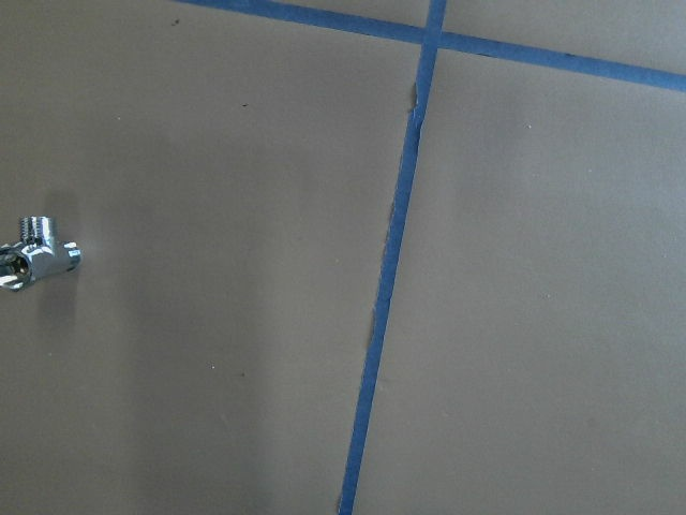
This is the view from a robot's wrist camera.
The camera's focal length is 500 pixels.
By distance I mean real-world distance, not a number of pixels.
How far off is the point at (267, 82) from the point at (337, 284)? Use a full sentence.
The distance of the point at (337, 284) from the point at (267, 82) is about 13.8 cm.

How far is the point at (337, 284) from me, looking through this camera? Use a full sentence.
Relative to the camera, the point at (337, 284) sits at a depth of 33.2 cm.

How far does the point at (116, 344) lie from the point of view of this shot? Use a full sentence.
The z-distance from the camera to the point at (116, 344) is 33.5 cm.

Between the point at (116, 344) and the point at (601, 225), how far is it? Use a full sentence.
The distance from the point at (601, 225) to the point at (116, 344) is 33.5 cm.

